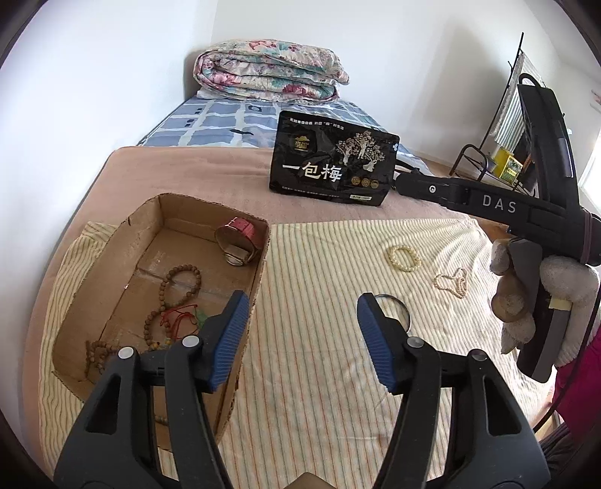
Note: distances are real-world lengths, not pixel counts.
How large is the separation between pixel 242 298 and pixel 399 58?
1901mm

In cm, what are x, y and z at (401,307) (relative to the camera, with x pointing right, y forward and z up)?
(14.2, 29.7, -9.9)

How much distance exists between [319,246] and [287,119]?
222 millimetres

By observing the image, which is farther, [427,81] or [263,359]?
[427,81]

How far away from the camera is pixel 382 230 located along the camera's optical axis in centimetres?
40.7

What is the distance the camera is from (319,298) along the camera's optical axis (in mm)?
285

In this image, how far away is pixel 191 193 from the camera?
1.234 ft

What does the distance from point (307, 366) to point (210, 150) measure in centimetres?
48.6

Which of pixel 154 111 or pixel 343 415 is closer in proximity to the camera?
pixel 343 415

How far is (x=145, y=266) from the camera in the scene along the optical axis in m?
0.244

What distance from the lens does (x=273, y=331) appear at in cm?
24.3

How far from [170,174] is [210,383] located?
45.0cm

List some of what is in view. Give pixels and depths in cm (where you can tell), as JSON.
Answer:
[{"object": "green pendant", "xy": [201, 317]}, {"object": "cardboard box", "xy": [124, 248], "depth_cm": 21.8}, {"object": "red-strapped watch", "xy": [239, 241], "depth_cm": 27.7}, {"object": "pearl necklace", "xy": [453, 282]}, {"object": "striped cloth", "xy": [319, 271], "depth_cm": 31.6}, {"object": "pearl bracelet", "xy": [404, 258]}]

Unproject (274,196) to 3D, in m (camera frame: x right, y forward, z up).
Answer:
(-0.048, 0.416, 0.074)

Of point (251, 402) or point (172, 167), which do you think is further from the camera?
point (172, 167)

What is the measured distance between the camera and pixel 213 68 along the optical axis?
2.648 feet

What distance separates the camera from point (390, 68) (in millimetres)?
1282

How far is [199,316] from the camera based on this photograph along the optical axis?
0.227 metres
